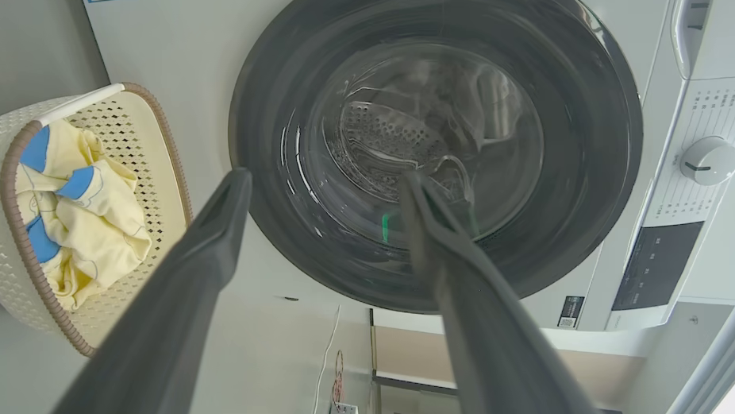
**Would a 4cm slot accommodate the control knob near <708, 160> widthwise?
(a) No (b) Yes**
a

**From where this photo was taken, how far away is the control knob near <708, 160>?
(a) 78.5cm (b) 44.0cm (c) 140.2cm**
b

